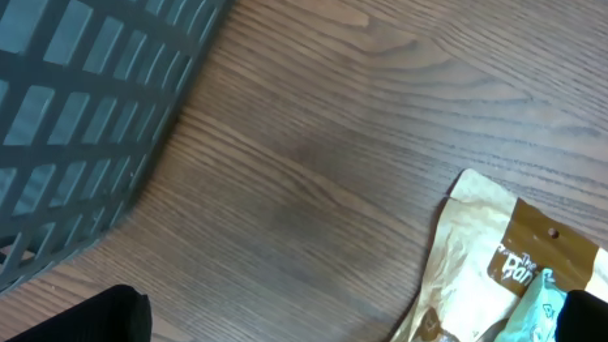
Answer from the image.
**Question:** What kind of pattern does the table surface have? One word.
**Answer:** Woodgrain

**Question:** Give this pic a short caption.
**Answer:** Grey basket and snack packaging on wood

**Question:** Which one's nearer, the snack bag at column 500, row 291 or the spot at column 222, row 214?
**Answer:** snack bag at column 500, row 291

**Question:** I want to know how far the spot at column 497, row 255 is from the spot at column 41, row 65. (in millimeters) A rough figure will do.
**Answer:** 272

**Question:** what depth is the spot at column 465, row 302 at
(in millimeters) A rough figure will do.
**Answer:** 273

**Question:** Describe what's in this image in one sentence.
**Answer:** A dark grey plastic basket with a grid of openings sits at the upper left of a brown wooden surface, with a cream and brown bag and a light teal wrapper at the lower right and black gripper tips at the bottom corners.

